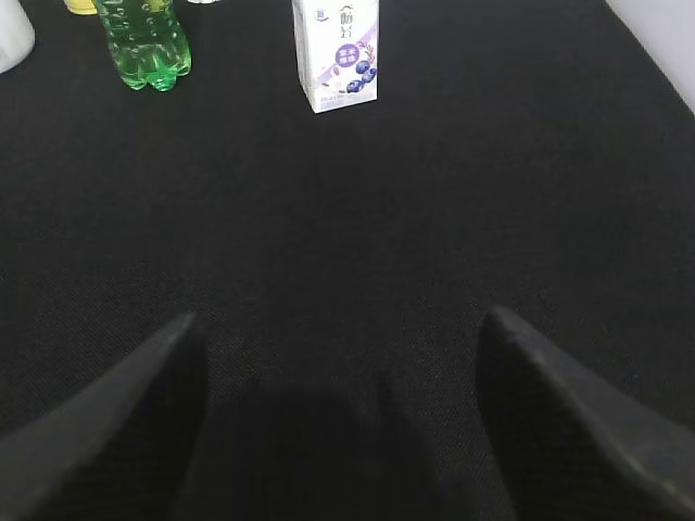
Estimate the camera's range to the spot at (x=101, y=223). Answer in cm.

Maybe 32.1 cm.

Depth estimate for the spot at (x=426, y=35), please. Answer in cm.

The spot at (x=426, y=35) sits about 44.0 cm away.

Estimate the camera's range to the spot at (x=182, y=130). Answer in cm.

The spot at (x=182, y=130) sits about 37.1 cm away.

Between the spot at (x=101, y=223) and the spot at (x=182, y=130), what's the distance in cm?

The distance is about 8.9 cm.

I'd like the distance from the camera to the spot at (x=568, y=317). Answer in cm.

I'd estimate 27.8 cm.

